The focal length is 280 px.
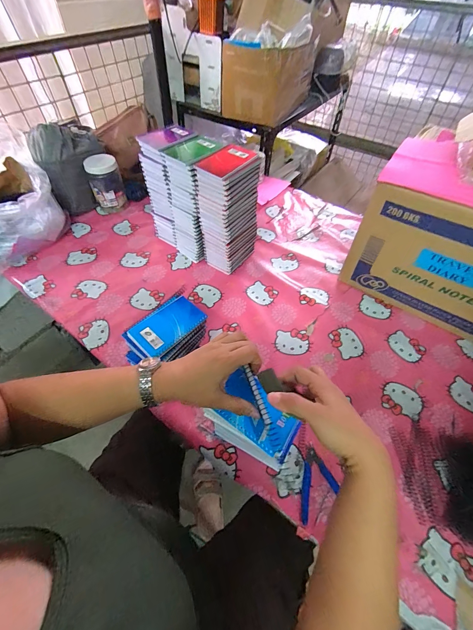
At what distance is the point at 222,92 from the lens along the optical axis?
3.369ft

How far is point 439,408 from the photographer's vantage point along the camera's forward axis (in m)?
0.57

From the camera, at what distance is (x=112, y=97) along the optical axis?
1.03 metres

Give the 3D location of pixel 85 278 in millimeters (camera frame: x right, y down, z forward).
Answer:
(-424, -104, 786)

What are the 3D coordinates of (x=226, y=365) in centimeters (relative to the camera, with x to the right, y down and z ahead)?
(-1.2, 6.2, 34.4)

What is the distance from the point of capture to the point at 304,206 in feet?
3.33

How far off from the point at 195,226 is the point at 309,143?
4.111 feet

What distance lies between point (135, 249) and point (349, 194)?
4.448 feet

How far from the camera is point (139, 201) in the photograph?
3.338ft

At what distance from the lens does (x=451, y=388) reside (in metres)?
0.60

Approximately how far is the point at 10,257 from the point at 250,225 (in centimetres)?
67.0

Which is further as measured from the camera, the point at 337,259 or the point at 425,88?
the point at 425,88

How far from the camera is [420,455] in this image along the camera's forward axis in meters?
0.52

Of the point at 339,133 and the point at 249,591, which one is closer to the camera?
the point at 249,591

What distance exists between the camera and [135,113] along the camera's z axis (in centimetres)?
102.7

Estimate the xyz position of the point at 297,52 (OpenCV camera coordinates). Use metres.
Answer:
(0.207, -0.885, 0.944)

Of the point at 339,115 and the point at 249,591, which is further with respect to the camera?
the point at 339,115

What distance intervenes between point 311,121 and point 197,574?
208.9 cm

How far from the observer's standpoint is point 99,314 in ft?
2.32

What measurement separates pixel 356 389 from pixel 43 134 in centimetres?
103.6

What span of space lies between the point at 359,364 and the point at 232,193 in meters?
0.47

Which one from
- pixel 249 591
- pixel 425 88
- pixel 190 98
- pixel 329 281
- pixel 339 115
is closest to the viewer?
pixel 249 591

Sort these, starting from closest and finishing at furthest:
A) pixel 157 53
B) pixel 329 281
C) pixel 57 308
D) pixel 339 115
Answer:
pixel 57 308, pixel 329 281, pixel 157 53, pixel 339 115
